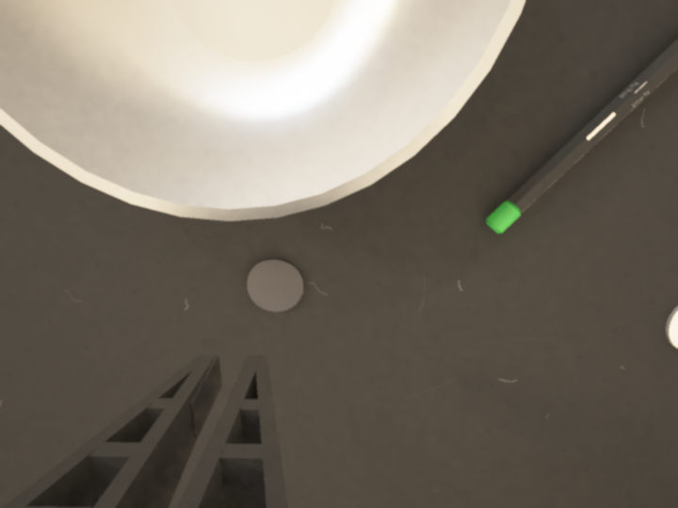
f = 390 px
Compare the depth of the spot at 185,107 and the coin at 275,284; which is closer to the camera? the spot at 185,107
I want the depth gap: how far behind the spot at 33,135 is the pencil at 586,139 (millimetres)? 38 millimetres
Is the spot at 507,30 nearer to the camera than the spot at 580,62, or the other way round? the spot at 507,30
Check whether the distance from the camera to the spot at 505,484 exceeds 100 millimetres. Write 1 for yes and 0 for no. 1
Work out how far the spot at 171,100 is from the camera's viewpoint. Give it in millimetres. 121 millimetres
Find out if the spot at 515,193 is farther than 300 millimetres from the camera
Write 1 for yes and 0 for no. 0
